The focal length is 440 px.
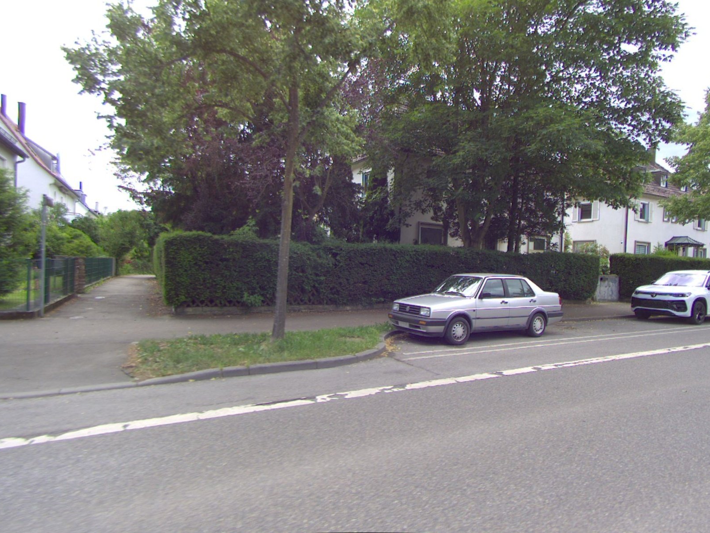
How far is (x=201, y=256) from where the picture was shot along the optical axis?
34.8 ft

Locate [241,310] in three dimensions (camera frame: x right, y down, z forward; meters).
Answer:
(-2.94, 1.10, 11.38)

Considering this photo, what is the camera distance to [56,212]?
96.3ft

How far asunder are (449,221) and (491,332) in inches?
445

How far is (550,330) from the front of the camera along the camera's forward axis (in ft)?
34.8

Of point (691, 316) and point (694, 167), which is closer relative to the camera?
point (691, 316)

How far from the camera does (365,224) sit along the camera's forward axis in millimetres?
20239

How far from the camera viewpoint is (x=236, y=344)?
710 cm

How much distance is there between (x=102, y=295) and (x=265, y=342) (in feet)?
31.5

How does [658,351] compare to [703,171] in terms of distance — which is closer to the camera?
[658,351]

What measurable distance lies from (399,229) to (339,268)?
33.2 feet

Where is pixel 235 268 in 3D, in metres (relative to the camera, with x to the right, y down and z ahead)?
(-2.99, 0.06, 11.07)

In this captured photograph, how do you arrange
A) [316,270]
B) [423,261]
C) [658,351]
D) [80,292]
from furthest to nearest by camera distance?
[80,292] > [423,261] > [316,270] > [658,351]

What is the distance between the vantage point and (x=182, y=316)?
10219 millimetres

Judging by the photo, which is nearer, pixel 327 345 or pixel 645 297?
pixel 327 345

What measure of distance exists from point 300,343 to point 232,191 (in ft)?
29.8

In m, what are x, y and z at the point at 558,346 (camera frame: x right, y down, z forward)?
(3.97, 1.50, 8.41)

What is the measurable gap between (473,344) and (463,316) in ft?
2.61

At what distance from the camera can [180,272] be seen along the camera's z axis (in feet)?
34.2

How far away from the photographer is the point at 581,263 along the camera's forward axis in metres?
17.0

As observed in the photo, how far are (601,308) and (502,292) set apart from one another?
25.3 feet

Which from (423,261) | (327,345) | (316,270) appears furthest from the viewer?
(423,261)

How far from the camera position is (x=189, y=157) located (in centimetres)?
1120
